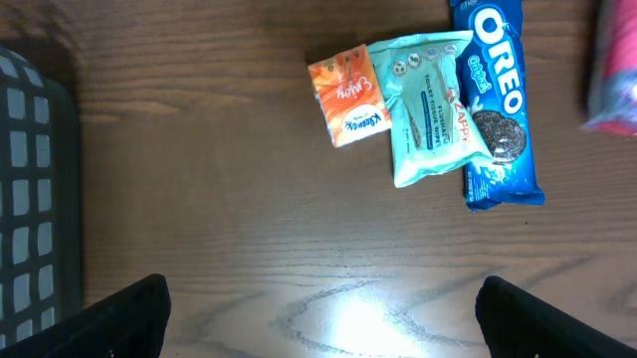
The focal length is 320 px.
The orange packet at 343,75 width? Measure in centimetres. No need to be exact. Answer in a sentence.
The width across the orange packet at 343,75 works out to 5 cm.

